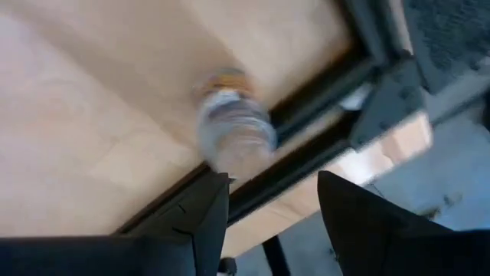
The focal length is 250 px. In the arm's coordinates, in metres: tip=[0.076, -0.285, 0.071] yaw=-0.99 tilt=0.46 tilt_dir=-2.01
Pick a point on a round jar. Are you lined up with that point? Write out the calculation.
Round jar: pixel (233, 126)
Going straight down, the gripper lands at: (245, 121)
Offset right in the picture ≈ -0.008 m
Offset up in the picture ≈ -0.001 m
Picture right, in the arm's axes = (cos(yaw), sin(yaw)) = (cos(-0.99), sin(-0.99)) = (0.549, -0.836)
Picture up, in the arm's axes = (-sin(yaw), cos(yaw)) = (0.836, 0.549)
Move = offset right × picture right + offset up × picture up = -0.008 × (0.549, -0.836) + (-0.001) × (0.836, 0.549) = (-0.005, 0.006) m
Goal = tip + move = (0.076, -0.285) + (-0.005, 0.006) = (0.071, -0.279) m
Length of the move = √((-0.005)² + 0.006²) = 0.008 m
Lined up (within 0.02 m)? 0.008 < 0.02, so yes
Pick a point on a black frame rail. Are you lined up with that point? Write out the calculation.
Black frame rail: pixel (307, 165)
Going straight down, the gripper lands at: (245, 121)
Offset right in the picture ≈ 0.061 m
Offset up in the picture ≈ -0.077 m
Picture right, in the arm's axes = (cos(yaw), sin(yaw)) = (cos(-0.99), sin(-0.99)) = (0.549, -0.836)
Picture up, in the arm's axes = (-sin(yaw), cos(yaw)) = (0.836, 0.549)
Move = offset right × picture right + offset up × picture up = 0.061 × (0.549, -0.836) + (-0.077) × (0.836, 0.549) = (-0.031, -0.093) m
Goal = tip + move = (0.076, -0.285) + (-0.031, -0.093) = (0.045, -0.378) m
Length of the move = √((-0.031)² + (-0.093)²) = 0.098 m
Lined up (within 0.02 m)? 0.098 ≥ 0.02, so no
